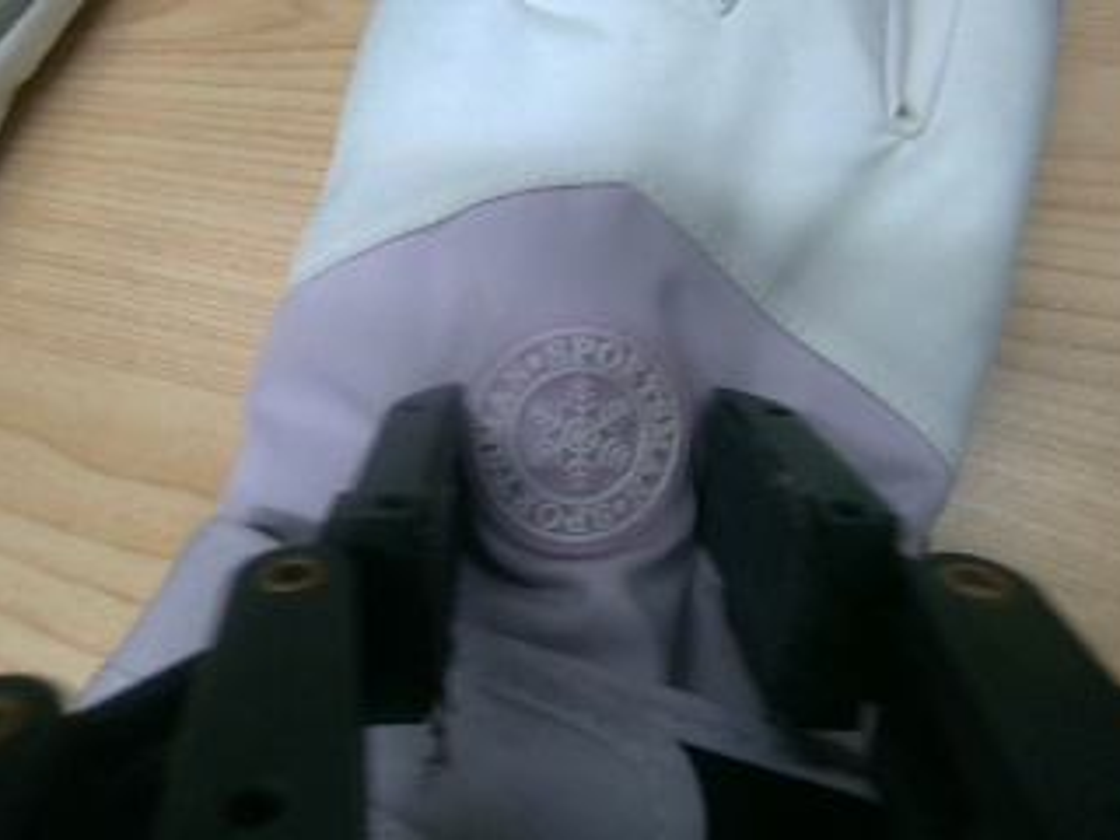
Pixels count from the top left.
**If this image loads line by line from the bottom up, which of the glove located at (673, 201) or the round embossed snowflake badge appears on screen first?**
the round embossed snowflake badge

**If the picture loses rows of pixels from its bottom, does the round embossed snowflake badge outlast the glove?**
no

